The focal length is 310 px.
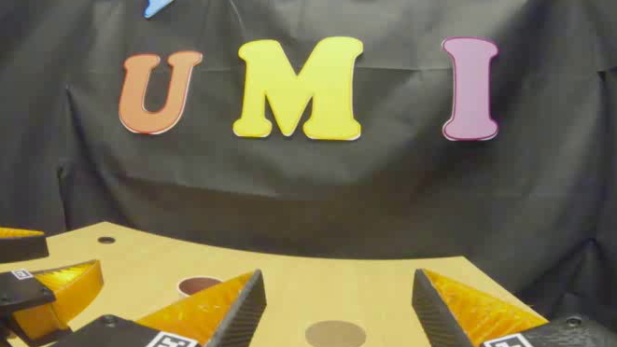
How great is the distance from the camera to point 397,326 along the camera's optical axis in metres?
0.43

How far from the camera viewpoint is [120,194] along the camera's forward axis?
90.4 centimetres

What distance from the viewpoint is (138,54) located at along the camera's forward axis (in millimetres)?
925

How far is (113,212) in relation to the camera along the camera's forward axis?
0.91 meters

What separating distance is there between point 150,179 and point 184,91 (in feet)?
1.10

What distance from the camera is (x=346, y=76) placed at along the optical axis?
759 mm

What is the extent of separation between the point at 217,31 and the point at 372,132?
639 millimetres

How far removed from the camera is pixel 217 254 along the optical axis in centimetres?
74.3

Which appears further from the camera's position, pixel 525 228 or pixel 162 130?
pixel 162 130

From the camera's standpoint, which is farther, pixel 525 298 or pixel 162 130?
pixel 162 130

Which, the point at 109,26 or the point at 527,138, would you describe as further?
the point at 109,26

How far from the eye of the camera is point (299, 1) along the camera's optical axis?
31.37 inches

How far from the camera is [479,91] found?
2.089 ft

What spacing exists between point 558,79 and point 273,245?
95.9cm

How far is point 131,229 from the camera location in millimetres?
860

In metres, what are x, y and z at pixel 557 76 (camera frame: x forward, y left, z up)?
(0.559, -0.672, 0.280)

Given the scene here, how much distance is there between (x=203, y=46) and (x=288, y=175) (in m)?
0.57

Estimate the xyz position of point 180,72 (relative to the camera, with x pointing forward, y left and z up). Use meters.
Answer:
(0.880, 0.438, 0.365)

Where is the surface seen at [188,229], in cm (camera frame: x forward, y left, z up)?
(85.0, 36.9, -19.8)

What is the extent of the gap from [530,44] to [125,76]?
1366 mm
